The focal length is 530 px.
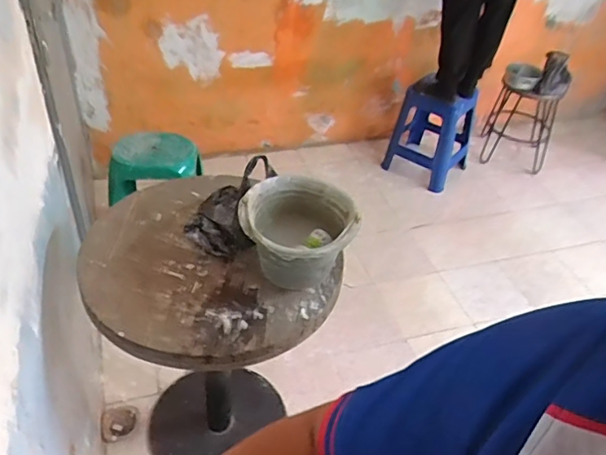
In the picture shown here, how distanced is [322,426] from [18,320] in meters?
0.747

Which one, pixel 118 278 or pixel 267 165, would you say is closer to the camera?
pixel 118 278

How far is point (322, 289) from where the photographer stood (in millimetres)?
1182

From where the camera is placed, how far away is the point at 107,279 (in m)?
1.138

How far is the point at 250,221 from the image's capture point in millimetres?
1117

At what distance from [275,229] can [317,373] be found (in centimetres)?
87.7

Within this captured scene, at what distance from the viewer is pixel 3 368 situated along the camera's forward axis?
0.819 metres

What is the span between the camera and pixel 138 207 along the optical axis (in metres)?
1.351

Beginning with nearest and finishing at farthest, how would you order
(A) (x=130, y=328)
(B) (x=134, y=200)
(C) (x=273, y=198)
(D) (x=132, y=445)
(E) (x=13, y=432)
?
(E) (x=13, y=432)
(A) (x=130, y=328)
(C) (x=273, y=198)
(B) (x=134, y=200)
(D) (x=132, y=445)

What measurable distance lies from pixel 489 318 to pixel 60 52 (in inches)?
85.70

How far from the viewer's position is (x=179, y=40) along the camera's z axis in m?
2.739

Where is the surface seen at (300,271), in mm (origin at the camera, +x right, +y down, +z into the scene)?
(-6, 89, 1097)

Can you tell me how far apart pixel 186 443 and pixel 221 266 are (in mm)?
744

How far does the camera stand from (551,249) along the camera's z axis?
2662 millimetres

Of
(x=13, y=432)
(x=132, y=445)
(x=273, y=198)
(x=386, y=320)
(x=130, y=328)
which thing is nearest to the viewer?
(x=13, y=432)

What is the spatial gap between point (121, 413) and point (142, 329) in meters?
0.837

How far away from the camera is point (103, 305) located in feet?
3.582

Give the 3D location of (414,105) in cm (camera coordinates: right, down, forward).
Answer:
(59.9, -65.1, 286.1)

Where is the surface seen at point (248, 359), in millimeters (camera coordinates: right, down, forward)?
(-109, 260, 1058)

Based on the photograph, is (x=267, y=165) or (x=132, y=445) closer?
(x=267, y=165)

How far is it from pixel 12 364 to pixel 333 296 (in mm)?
617

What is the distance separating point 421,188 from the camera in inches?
111.98

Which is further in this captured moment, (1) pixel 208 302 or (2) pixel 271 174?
(2) pixel 271 174
